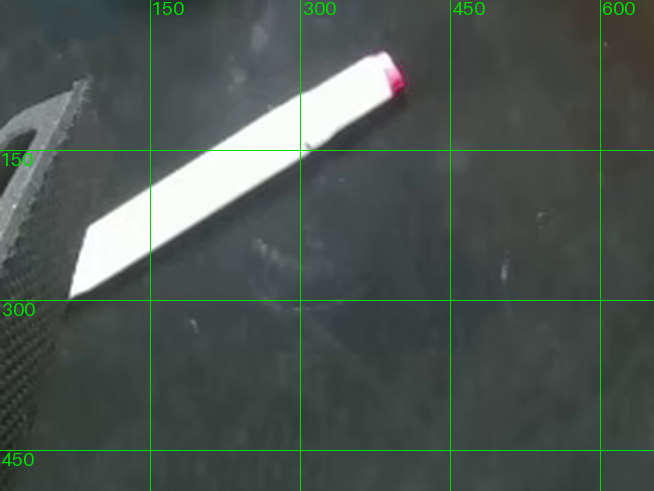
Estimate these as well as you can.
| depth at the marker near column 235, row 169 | 27.6 cm |
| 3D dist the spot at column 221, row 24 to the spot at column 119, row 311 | 10.5 cm |
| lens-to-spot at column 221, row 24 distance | 29.7 cm |
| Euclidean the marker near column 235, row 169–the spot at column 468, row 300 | 8.5 cm |
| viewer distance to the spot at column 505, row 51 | 27.7 cm |
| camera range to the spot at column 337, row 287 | 27.3 cm |
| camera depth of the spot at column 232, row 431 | 27.1 cm |
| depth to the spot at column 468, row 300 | 26.5 cm |
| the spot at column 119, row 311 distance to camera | 28.5 cm |
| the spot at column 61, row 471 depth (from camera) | 27.8 cm |
